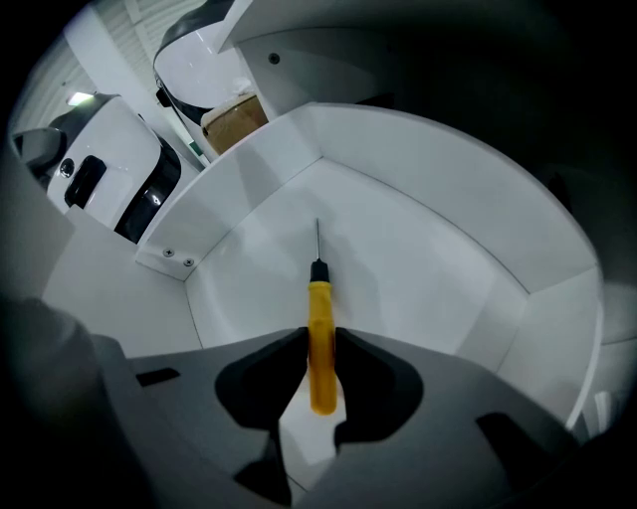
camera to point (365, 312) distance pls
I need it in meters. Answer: 0.113 meters.
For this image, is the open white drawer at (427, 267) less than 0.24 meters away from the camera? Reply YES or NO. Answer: YES.
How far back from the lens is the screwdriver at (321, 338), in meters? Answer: 0.100 meters.
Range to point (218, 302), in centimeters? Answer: 15.1 centimeters.
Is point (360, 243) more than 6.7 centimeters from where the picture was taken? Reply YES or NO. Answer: YES.
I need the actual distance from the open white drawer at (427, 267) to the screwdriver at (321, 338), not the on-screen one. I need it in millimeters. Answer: 103 millimeters.
